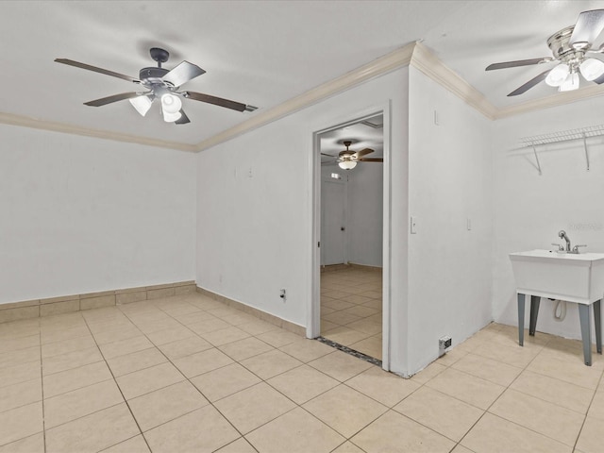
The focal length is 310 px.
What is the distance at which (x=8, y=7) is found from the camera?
5.87ft

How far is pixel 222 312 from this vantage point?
12.9 ft

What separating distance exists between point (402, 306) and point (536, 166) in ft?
7.47

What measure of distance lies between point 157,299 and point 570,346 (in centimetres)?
491

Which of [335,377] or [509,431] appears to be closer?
[509,431]

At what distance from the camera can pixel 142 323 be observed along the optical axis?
3543mm

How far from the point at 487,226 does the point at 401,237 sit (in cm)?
170

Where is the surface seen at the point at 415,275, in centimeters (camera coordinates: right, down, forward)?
(84, 36, 232)

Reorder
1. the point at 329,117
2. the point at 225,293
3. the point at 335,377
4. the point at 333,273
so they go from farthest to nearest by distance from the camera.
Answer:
the point at 333,273 > the point at 225,293 > the point at 329,117 > the point at 335,377

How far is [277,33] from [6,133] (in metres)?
3.68

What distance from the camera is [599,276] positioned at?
255 centimetres

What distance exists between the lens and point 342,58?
2352 mm

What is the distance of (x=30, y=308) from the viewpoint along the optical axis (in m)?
3.78

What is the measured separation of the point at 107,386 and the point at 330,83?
291 cm

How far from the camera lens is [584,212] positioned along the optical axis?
2.95 metres

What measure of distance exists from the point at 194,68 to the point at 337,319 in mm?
2909

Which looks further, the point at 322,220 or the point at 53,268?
the point at 322,220

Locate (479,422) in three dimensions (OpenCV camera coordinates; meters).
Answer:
(1.01, 1.11, 1.77)

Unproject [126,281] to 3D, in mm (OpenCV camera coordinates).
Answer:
(-2507, 790, 4477)

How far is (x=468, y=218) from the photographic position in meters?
3.01

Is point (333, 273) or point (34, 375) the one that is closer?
point (34, 375)

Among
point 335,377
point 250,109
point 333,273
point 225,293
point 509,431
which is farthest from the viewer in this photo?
point 333,273

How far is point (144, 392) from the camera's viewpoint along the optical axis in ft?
6.88
